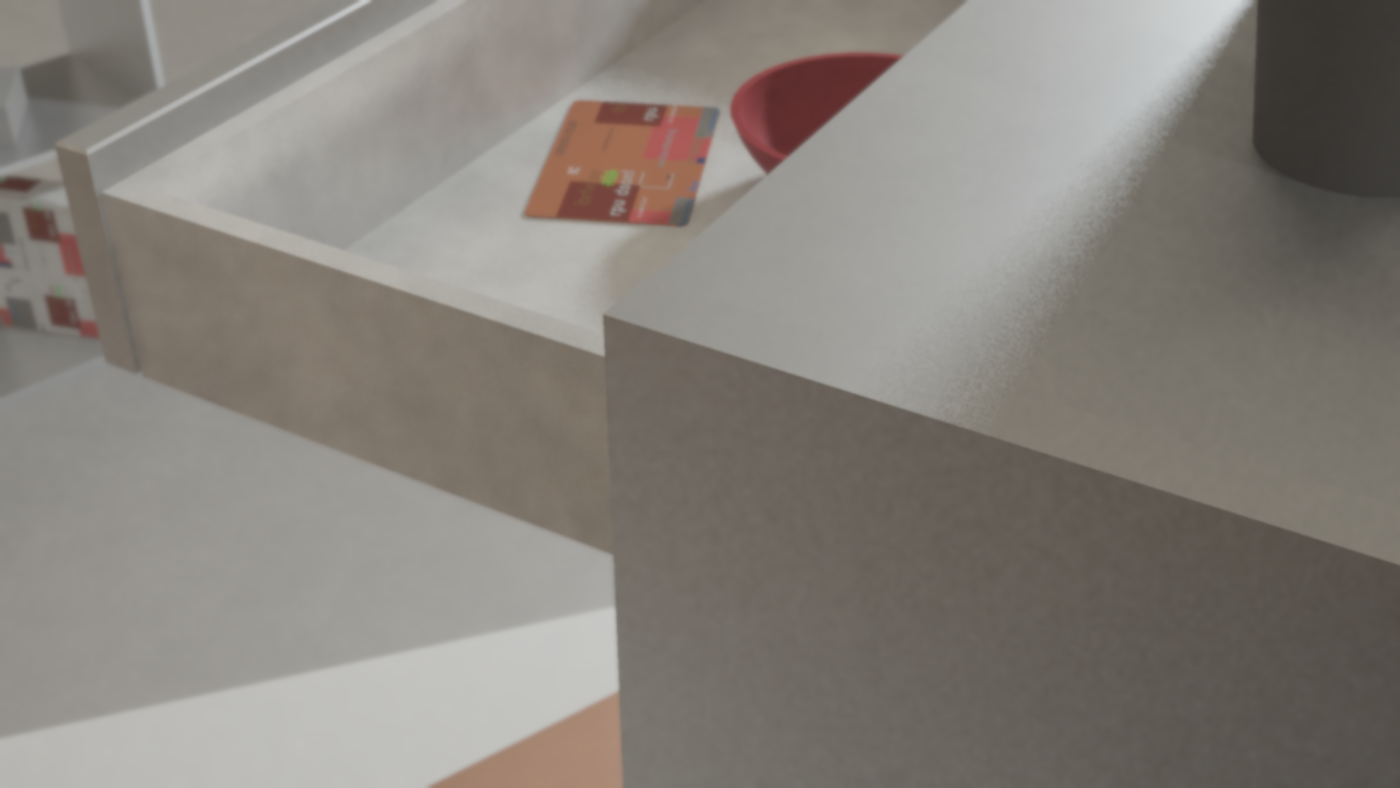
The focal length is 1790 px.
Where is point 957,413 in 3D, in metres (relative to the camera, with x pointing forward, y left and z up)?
(0.340, -0.049, -0.004)

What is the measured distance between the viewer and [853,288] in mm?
378

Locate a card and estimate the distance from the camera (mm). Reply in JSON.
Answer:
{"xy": [625, 163], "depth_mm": 610}

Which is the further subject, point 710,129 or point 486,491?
point 710,129

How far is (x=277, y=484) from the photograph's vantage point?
223.5 centimetres

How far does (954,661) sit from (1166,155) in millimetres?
139

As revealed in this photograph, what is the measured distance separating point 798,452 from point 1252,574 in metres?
0.091

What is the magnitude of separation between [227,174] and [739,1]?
282 mm

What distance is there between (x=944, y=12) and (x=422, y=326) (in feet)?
1.146

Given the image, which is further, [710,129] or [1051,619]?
[710,129]

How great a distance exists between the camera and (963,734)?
37.8 cm

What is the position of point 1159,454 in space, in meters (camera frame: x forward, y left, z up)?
(0.329, -0.084, -0.011)

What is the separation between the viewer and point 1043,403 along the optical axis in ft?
1.123

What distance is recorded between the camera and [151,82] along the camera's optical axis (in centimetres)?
234.6

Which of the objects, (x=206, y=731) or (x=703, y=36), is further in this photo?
(x=206, y=731)

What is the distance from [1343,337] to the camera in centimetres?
36.1

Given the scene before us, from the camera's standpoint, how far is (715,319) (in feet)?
1.204

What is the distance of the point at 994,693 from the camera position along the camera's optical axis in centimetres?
36.7
